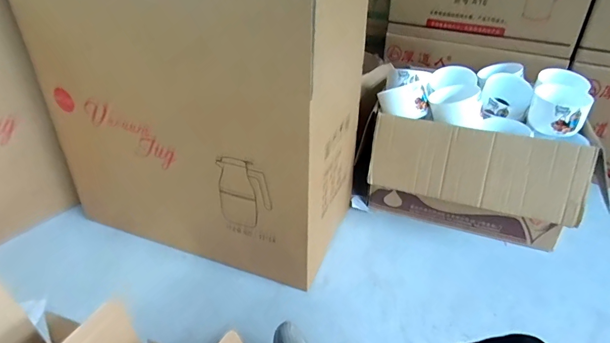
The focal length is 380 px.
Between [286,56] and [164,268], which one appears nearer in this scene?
[286,56]

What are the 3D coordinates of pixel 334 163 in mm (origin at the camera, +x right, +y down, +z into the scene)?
(79, -22, 1016)

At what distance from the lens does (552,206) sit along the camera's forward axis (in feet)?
3.324

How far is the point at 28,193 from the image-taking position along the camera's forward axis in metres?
1.205

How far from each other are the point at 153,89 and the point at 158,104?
40mm

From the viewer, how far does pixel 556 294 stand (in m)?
1.050

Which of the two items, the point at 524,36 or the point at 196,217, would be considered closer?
the point at 196,217

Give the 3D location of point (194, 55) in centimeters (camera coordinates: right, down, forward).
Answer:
(-26.4, -28.0, 92.2)

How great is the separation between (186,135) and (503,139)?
0.846 m

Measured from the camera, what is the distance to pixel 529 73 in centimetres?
149.1

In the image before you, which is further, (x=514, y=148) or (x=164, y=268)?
(x=164, y=268)

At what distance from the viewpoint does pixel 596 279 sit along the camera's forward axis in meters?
1.049

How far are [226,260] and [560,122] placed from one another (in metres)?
1.032

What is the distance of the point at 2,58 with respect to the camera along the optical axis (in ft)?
3.361

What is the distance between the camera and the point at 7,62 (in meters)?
1.035

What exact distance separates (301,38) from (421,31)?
34.96 inches

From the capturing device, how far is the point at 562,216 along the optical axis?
1010 mm

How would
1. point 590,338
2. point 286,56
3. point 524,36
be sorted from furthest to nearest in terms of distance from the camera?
point 524,36 > point 590,338 > point 286,56

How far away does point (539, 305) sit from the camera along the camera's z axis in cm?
102.0

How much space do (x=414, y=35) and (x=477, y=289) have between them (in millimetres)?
1005

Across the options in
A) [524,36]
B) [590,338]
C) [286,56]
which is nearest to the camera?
[286,56]

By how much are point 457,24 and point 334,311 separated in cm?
116.1

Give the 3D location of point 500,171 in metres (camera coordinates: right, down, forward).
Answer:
(0.540, -0.002, 1.034)
